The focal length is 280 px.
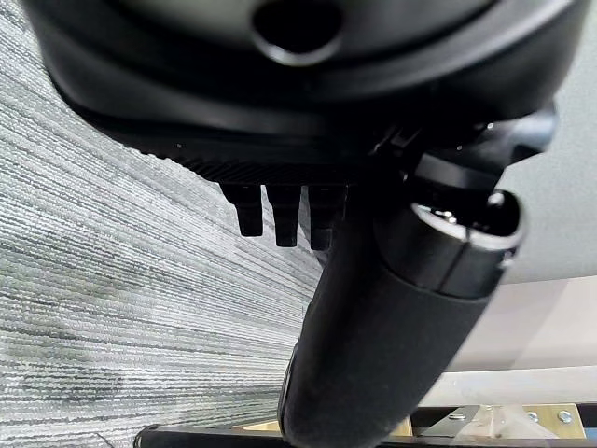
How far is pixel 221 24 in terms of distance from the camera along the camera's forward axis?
0.042 meters

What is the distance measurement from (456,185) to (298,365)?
0.247 feet

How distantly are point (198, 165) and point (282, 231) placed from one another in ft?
0.323

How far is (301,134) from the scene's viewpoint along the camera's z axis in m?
0.055

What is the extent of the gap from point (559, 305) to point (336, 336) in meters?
1.011

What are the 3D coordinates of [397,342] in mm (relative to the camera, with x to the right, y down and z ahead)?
(22, 27, 71)

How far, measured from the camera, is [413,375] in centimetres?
7.7

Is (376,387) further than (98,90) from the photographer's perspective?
Yes

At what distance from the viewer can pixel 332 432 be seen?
0.096 metres

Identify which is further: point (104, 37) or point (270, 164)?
point (270, 164)

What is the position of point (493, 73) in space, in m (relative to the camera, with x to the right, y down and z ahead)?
(0.030, -0.027, 0.047)

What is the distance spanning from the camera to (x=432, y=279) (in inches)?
2.42

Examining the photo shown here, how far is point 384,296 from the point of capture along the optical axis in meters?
0.067

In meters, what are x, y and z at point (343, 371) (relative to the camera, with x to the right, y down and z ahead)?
(0.009, 0.040, 0.082)

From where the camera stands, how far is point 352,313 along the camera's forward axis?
0.074 m

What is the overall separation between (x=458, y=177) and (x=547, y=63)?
24mm

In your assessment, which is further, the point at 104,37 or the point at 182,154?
the point at 182,154

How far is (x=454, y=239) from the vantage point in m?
0.056

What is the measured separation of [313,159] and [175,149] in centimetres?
3.1

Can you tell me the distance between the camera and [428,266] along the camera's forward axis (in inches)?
2.38
